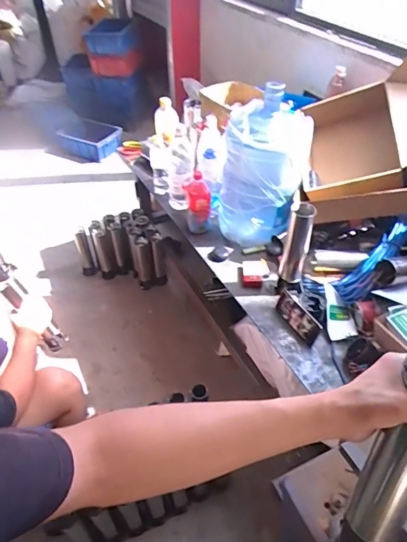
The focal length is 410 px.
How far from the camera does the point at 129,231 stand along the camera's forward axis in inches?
76.85

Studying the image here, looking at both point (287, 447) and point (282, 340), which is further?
point (282, 340)

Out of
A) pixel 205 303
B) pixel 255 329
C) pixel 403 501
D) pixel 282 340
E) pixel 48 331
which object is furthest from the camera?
pixel 205 303

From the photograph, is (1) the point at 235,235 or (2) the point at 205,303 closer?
(1) the point at 235,235

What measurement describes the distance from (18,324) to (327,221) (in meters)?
0.96

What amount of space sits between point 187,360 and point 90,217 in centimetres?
101.2

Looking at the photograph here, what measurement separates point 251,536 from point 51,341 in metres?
0.86

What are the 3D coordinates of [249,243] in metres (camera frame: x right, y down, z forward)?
(0.157, -0.094, 1.398)

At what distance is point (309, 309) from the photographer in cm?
115.2

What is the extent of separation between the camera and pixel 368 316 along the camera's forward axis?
1113 millimetres

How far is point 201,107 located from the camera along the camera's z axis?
5.666ft

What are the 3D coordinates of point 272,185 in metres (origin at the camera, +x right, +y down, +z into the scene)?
(0.215, -0.266, 1.282)

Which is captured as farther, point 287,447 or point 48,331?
point 48,331

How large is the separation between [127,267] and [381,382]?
5.871 ft

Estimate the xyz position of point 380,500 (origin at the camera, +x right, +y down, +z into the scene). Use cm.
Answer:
(20.5, 26.7, 47.8)

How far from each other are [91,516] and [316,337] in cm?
76.5

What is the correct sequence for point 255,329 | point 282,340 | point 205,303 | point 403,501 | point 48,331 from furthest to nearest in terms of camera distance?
point 205,303 → point 255,329 → point 48,331 → point 282,340 → point 403,501

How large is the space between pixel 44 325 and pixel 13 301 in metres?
0.14

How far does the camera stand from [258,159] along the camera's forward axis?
4.049 feet

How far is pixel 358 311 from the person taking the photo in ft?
3.72

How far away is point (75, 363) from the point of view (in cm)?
174.5

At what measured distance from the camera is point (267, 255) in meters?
1.42

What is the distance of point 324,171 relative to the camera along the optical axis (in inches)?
56.74
